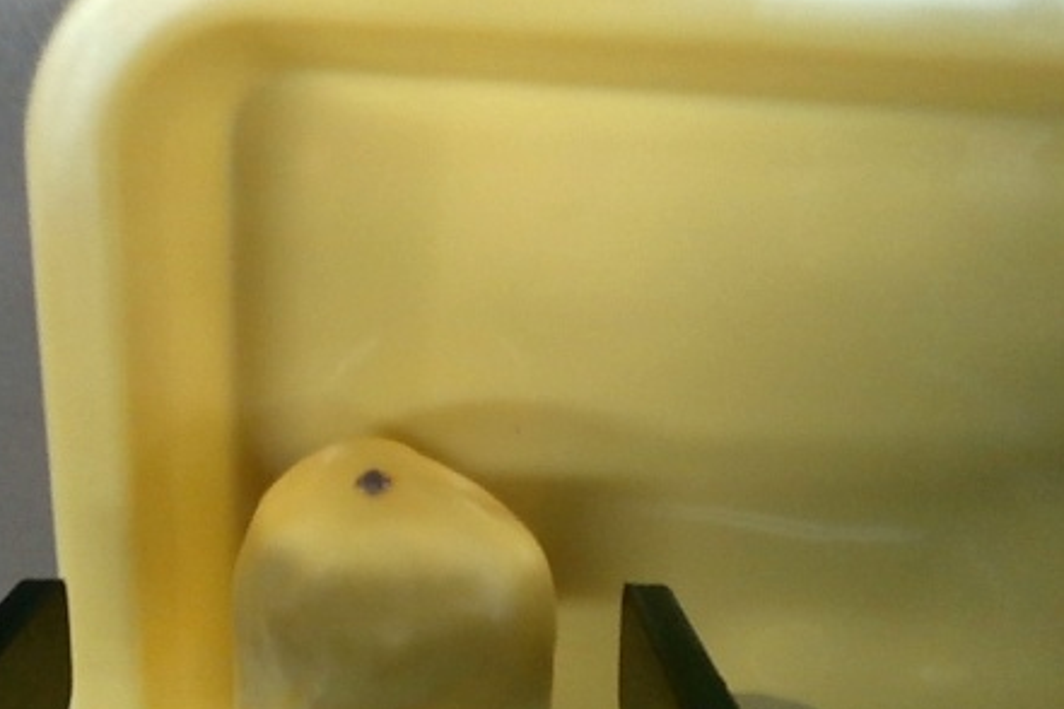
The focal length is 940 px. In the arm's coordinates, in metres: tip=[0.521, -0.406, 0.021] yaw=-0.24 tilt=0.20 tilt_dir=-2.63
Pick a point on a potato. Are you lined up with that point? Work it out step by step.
Potato: at (394, 654)
Spot straight below the gripper: (346, 643)
Gap right in the picture ≈ 0.012 m
Gap up in the picture ≈ 0.009 m
Picture right, in the arm's axes = (cos(yaw), sin(yaw)) = (cos(-0.24), sin(-0.24)) = (0.971, -0.238)
Picture up, in the arm's axes = (-sin(yaw), cos(yaw)) = (0.238, 0.971)
Move = gap right · picture right + gap up · picture up = 0.012 · (0.971, -0.238) + 0.009 · (0.238, 0.971) = (0.014, 0.006) m
New position = tip + move = (0.521, -0.406) + (0.014, 0.006) = (0.535, -0.400) m
Length of the move = √(0.014² + 0.006²) = 0.015 m
Lined up (within 0.02 m)? 0.015 < 0.02, so yes
